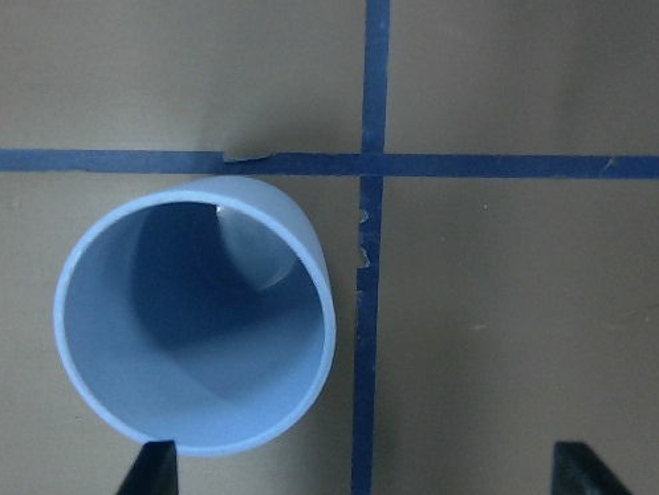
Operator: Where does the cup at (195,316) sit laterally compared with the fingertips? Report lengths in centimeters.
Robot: Looks like 6 cm to the left.
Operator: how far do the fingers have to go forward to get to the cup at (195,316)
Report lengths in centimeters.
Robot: Approximately 10 cm.
